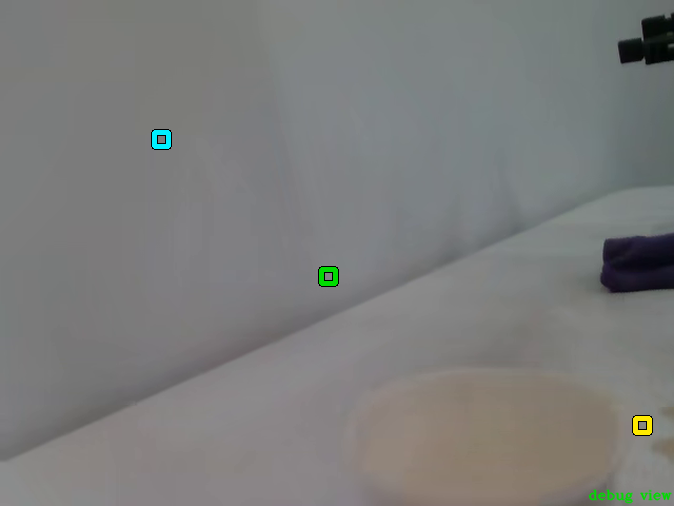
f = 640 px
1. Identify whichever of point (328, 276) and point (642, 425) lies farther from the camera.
Farther: point (328, 276)
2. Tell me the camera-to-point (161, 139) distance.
I'd estimate 49.1 centimetres.
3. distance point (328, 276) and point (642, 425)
Close to 33.4 centimetres.
